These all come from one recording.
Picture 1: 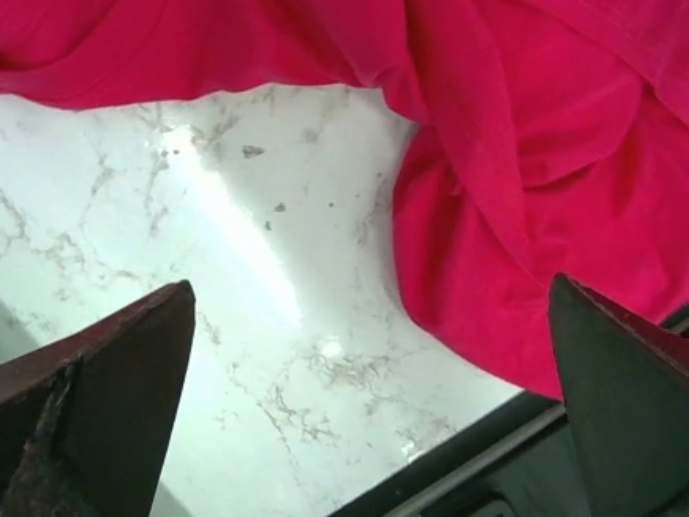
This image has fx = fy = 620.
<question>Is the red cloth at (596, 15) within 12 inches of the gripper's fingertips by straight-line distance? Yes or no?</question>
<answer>Yes.</answer>
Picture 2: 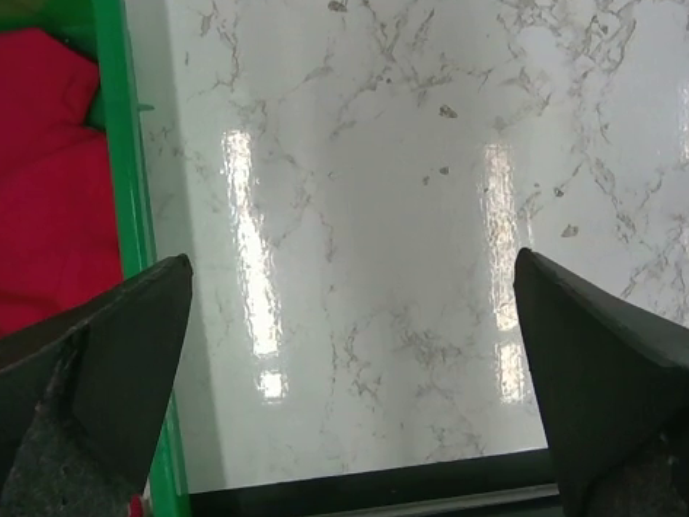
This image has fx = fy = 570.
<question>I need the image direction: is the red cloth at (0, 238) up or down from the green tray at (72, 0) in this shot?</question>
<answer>Down.</answer>
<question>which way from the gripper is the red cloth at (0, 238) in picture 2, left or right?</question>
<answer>Left.</answer>
